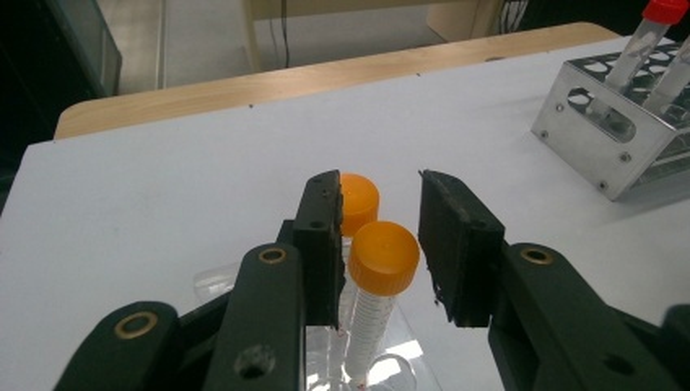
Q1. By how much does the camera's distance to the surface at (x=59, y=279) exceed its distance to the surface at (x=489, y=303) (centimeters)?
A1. It's 14.9 centimeters deeper.

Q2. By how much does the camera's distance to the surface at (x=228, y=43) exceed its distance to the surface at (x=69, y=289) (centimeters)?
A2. It's 179.4 centimeters deeper.

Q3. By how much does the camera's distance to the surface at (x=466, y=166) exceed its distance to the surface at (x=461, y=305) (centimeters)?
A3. It's 23.3 centimeters deeper.

